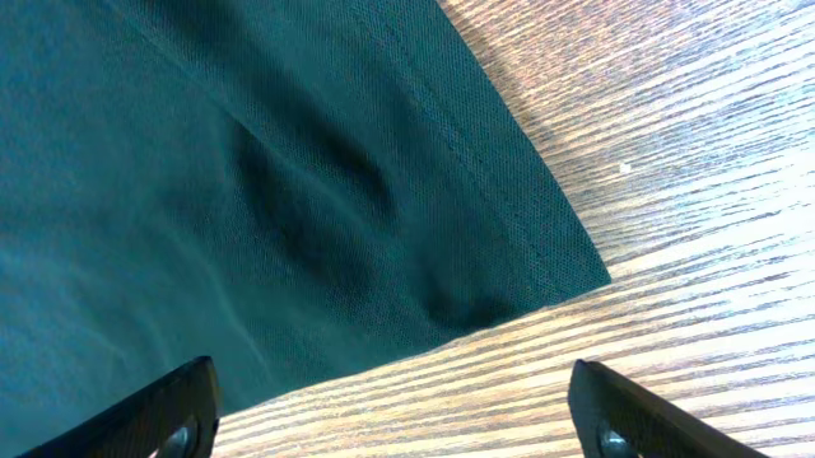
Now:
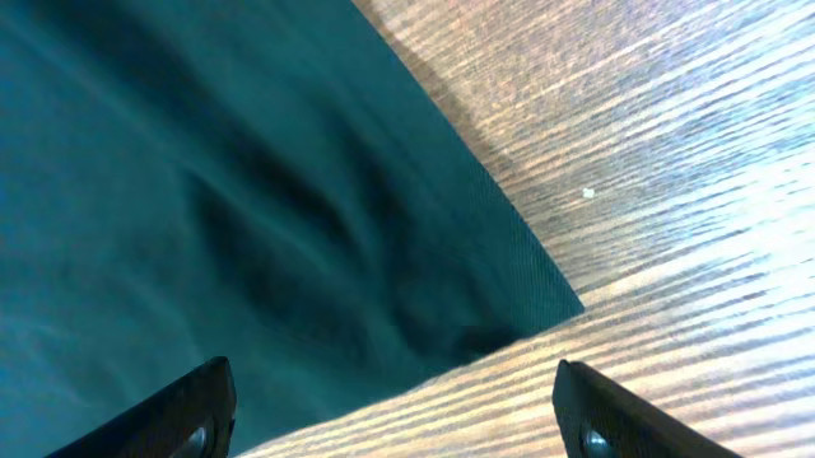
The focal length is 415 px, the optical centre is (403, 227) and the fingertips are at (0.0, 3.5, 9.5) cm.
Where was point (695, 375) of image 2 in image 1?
[710, 351]
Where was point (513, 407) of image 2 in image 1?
[530, 372]
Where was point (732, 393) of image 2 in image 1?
[743, 369]
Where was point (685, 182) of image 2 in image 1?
[722, 163]
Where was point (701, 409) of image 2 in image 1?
[711, 383]
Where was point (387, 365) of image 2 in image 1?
[410, 327]
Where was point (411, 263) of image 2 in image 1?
[446, 227]
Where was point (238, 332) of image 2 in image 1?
[269, 285]
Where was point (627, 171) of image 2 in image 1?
[665, 148]
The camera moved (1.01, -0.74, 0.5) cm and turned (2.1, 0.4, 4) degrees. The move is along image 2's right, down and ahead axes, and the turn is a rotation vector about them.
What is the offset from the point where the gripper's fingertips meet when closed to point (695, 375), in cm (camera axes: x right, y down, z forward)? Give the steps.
Match in image 1: (710, 351)
Lens distortion: small
With the camera's turn undone = (710, 351) rotated by (-2.1, -0.4, -4) degrees = (717, 345)
Disparity in y = 345 - 375 = -30 px
Pixels from centre = 345 - 227 = 118 px
Depth = (focal length * move down - pixels from centre * move ahead) / disparity = (415 * (-0.74) - 118 * 0.5) / (-30) = (-307.1 - 59) / (-30) = -366.1 / (-30) = 12.2 cm
Right of the camera = (x - centre x) * depth / focal length = (695 - 403) * 12.2 / 415 = 8.6 cm
Down from the camera = (y - centre y) * depth / focal length = (375 - 227) * 12.2 / 415 = 4.4 cm
Offset = (right, down, depth) - fingertips = (8.6, 4.4, 12.2) - (0.0, 3.5, 9.5) = (8.6, 0.9, 2.7) cm
Between the fingers? no
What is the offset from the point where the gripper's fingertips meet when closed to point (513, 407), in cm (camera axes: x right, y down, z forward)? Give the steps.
Match in image 1: (530, 372)
Lens distortion: small
With the camera's turn undone = (530, 372) rotated by (-2.1, -0.4, -4) degrees = (539, 380)
Disparity in y = 380 - 407 = -27 px
Pixels from centre = 380 - 227 = 153 px
Depth = (focal length * move down - pixels from centre * move ahead) / disparity = (415 * (-0.74) - 153 * 0.5) / (-27) = (-307.1 - 76.5) / (-27) = -383.6 / (-27) = 14.2 cm
Right of the camera = (x - centre x) * depth / focal length = (513 - 403) * 14.2 / 415 = 3.8 cm
Down from the camera = (y - centre y) * depth / focal length = (407 - 227) * 14.2 / 415 = 6.2 cm
Offset = (right, down, depth) - fingertips = (3.8, 6.2, 14.2) - (0.0, 3.5, 9.5) = (3.8, 2.7, 4.7) cm
Between the fingers? no
